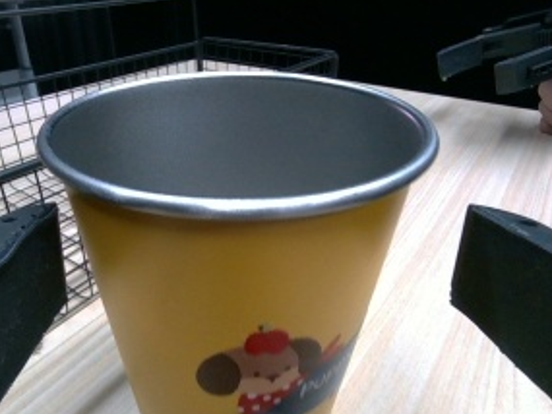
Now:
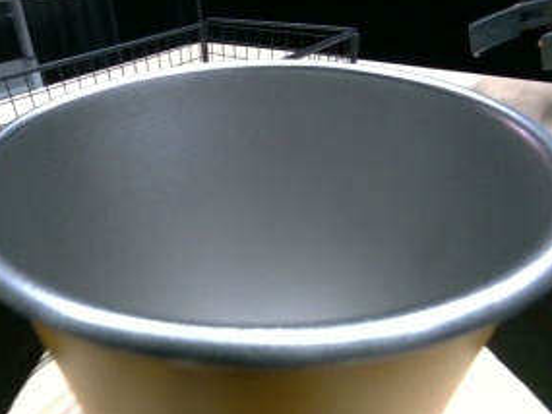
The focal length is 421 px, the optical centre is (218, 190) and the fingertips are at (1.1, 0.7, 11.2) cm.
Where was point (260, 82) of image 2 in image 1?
[243, 87]
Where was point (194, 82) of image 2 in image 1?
[193, 86]
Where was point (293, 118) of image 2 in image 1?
[269, 116]
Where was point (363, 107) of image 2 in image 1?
[320, 107]
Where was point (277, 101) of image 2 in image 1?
[257, 102]
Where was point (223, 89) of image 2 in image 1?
[215, 92]
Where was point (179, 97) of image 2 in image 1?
[181, 96]
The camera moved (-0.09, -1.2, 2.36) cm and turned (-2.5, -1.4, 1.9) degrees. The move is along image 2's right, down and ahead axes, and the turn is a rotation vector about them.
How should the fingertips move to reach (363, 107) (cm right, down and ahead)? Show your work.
In image 1: (320, 107)
Lens distortion: small
Corrected for the turn = (320, 107) rotated by (2.5, 1.4, -1.9) degrees = (329, 84)
Disparity in x = 329 - 363 = -34 px
Pixels from centre = 329 - 218 = 111 px
Depth = (focal length * move right - pixels from centre * move ahead) / disparity = (421 * (-0.09) - 111 * 2.36) / (-34) = (-37.89 - 261.96) / (-34) = -299.85 / (-34) = 8.8 cm
Right of the camera = (x - centre x) * depth / focal length = (363 - 218) * 8.8 / 421 = 3.0 cm
Down from the camera = (y - centre y) * depth / focal length = (107 - 190) * 8.8 / 421 = -1.7 cm
Offset = (right, down, depth) - fingertips = (3.0, -1.7, 8.8) - (1.1, 0.7, 11.2) = (1.9, -2.4, -2.4) cm
Between the fingers? no
